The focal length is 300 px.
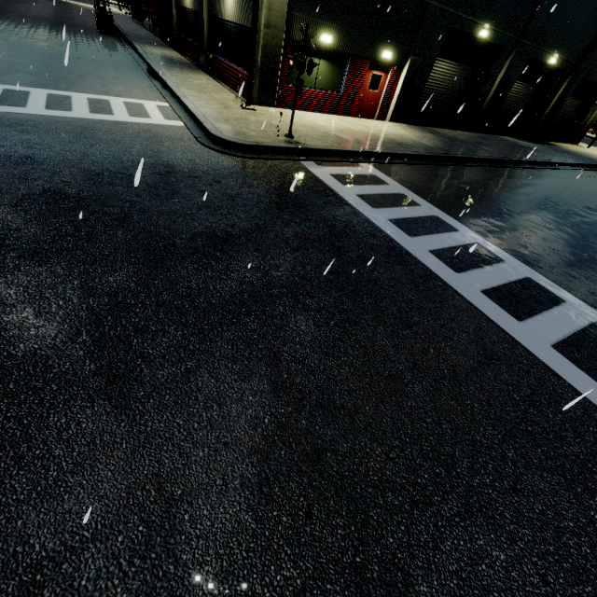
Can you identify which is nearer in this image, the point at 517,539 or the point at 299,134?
the point at 517,539

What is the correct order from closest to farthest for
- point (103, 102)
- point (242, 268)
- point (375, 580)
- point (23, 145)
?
point (375, 580) < point (242, 268) < point (23, 145) < point (103, 102)

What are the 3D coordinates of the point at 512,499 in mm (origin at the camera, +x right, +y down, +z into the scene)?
(2138, 2007, 2980)

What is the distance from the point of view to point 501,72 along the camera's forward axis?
18.4 metres

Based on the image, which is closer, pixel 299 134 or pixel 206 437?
pixel 206 437

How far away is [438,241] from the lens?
23.3ft

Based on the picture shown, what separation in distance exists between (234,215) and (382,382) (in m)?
4.34

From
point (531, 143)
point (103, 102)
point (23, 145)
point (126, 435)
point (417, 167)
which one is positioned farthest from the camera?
point (531, 143)

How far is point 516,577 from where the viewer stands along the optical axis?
2.51 m

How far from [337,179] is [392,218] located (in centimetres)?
237

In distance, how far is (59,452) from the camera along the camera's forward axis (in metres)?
2.52

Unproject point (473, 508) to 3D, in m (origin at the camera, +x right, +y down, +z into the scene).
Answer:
(1.67, 2.00, 2.84)

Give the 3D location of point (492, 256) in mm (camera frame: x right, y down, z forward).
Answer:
(4567, -979, 7043)

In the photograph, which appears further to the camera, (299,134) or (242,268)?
(299,134)

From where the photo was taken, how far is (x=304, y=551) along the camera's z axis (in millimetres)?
2361

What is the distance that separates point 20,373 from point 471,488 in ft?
15.2

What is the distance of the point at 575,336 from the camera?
17.4ft

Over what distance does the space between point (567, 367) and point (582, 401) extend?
647mm

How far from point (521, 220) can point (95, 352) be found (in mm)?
11576

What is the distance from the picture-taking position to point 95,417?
2783mm

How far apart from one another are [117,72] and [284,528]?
18608 mm

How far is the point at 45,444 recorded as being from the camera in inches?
100

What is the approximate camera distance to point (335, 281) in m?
5.11
